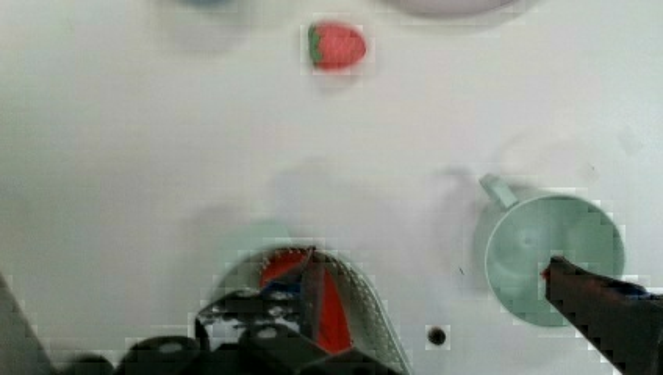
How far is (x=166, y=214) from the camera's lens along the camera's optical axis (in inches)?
18.10

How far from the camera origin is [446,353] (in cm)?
48.0

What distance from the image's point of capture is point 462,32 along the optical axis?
492mm

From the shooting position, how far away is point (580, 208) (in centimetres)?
46.8

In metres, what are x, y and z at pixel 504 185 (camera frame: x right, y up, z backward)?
(0.162, -0.003, -0.473)

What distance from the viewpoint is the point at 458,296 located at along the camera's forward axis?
1.579 ft

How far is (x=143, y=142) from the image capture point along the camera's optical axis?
0.462 metres

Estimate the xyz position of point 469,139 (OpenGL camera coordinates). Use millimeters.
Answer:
(132, 43, -488)

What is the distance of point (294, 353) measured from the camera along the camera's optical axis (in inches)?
3.70

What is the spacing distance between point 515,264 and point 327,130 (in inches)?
9.00

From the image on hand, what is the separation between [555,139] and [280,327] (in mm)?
459

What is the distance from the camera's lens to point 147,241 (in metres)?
0.459

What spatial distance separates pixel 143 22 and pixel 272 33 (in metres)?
0.127

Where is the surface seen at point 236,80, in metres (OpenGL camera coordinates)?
(-0.100, 0.100, -0.475)

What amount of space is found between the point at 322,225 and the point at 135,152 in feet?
0.631

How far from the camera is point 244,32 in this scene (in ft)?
1.573

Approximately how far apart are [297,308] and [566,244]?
1.410 ft

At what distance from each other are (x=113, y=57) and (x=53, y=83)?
0.061 meters
